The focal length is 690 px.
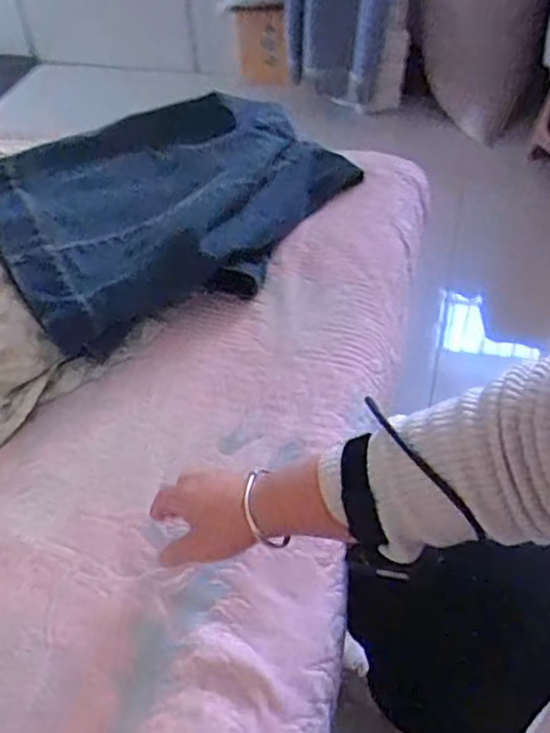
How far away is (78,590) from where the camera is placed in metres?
0.629

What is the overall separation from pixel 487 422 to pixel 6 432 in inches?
20.82

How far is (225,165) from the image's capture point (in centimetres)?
90.8

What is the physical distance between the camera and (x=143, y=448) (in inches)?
28.75

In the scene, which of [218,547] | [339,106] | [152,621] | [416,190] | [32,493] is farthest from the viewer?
[339,106]

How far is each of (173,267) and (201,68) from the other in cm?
182.1

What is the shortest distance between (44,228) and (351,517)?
52.9cm

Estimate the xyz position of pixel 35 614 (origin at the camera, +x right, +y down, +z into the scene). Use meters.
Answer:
(-0.215, 0.222, 0.618)

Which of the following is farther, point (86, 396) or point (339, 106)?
point (339, 106)

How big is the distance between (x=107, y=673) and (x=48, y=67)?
2526mm

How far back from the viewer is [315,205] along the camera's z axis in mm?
999

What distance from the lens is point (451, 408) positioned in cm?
44.2

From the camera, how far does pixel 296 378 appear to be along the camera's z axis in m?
0.785

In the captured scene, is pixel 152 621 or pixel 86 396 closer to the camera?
pixel 152 621

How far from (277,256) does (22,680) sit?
1.926 ft

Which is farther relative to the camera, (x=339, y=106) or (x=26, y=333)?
(x=339, y=106)

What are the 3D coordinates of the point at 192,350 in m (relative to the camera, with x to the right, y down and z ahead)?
(-0.100, -0.019, 0.829)

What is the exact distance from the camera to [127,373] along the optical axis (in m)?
0.800

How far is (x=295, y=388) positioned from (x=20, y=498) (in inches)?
12.29

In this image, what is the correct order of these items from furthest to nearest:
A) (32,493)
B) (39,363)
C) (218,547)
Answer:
(39,363) → (32,493) → (218,547)

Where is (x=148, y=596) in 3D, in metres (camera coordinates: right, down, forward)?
(-0.114, 0.207, 0.621)

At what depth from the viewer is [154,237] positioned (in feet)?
2.656

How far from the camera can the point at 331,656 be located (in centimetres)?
60.3
